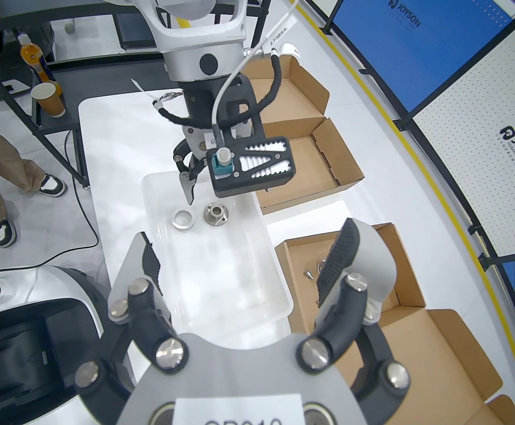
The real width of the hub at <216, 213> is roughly 5.3 centimeters.
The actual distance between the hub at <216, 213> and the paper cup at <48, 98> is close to 68.8 centimeters.
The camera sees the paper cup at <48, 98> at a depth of 57.1 centimeters.
